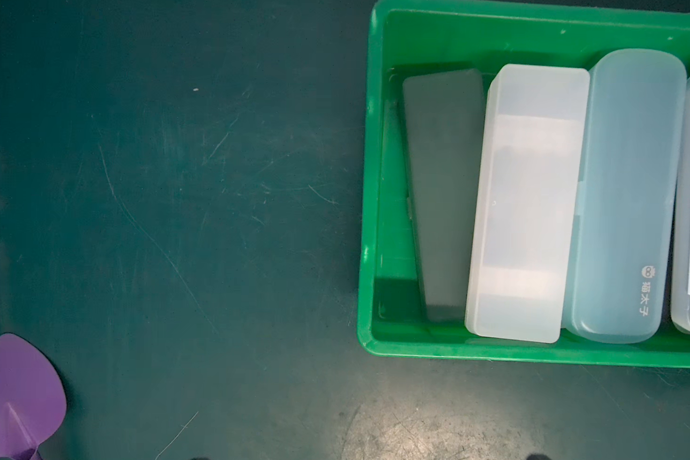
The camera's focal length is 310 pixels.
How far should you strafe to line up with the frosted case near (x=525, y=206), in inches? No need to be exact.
Roughly 5 inches right.
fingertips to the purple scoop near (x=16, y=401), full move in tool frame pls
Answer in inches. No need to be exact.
Measured from the fingertips in the end effector's frame, the purple scoop near (x=16, y=401) lies 13 inches left, 5 inches down and 6 inches forward.
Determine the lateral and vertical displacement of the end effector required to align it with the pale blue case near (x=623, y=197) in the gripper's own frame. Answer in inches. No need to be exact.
To center the pale blue case near (x=623, y=197) on the tool axis, the gripper moves 8 inches right and 1 inch up.
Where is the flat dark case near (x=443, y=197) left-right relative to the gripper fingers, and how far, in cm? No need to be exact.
Roughly 6 centimeters right for the flat dark case near (x=443, y=197).
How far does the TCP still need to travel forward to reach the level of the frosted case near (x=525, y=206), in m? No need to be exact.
0.18 meters ahead.
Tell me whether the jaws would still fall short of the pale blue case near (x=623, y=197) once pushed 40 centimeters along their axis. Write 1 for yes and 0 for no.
0
